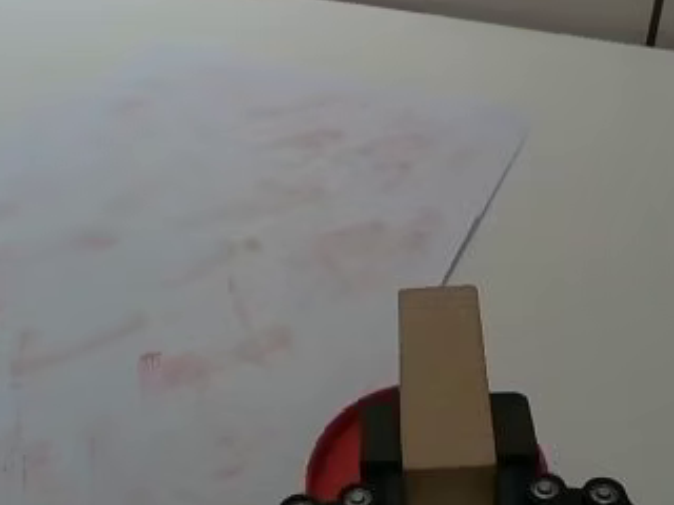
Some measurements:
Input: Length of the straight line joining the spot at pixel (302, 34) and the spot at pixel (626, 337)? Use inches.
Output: 9.8 inches
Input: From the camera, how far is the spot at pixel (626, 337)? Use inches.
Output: 10.5 inches
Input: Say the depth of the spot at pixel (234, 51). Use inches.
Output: 16.6 inches
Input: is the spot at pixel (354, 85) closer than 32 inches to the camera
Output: yes
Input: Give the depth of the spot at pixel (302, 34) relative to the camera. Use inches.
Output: 17.1 inches
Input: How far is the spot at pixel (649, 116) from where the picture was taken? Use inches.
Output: 14.5 inches
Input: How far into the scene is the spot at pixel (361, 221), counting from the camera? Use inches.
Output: 12.4 inches
